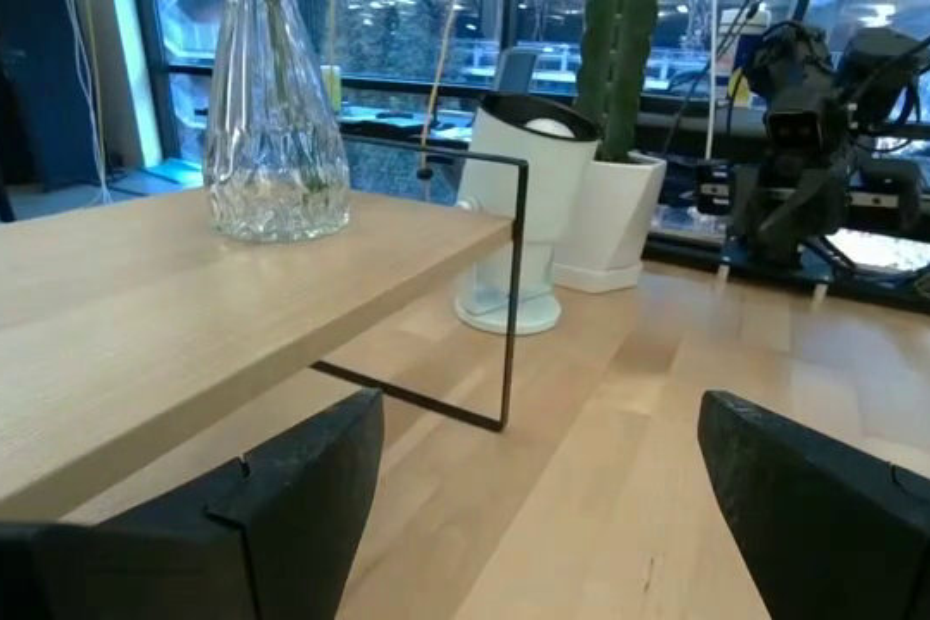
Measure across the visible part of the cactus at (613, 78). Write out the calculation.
True span ≈ 6.9 cm
Edges: (577, 74), (644, 82)
Span in the image = sqrt((644 - 577)^2 + (82 - 74)^2) = 67 px
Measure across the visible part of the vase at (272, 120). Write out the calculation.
True span ≈ 5.6 cm
Edges: (209, 120), (336, 120)
Span in the image = 336 - 209 = 127 px
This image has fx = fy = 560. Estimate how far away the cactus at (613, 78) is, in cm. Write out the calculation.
Depth = focal length * true span / span in the image = 560 * 6.9 / 67 = 57.7 cm
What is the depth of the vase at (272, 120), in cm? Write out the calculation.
Depth = focal length * true span / span in the image = 560 * 5.6 / 127 = 24.7 cm
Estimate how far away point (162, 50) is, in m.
4.479
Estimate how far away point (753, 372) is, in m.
0.480
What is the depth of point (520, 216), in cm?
31.2
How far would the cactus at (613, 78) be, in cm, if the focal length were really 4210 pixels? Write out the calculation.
Depth = focal length * true span / span in the image = 4210 * 6.9 / 67 = 433.6 cm
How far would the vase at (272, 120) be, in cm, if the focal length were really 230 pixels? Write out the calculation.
Depth = focal length * true span / span in the image = 230 * 5.6 / 127 = 10.1 cm
